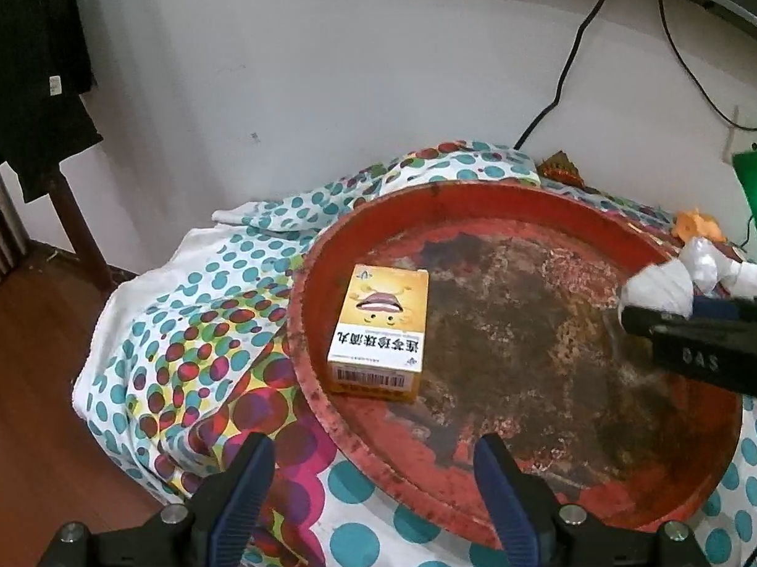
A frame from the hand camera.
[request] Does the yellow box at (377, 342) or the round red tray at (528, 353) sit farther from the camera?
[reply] the round red tray
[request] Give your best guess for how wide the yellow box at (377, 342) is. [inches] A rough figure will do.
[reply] approx. 2 inches
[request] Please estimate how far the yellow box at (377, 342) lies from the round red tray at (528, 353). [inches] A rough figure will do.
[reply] approx. 4 inches
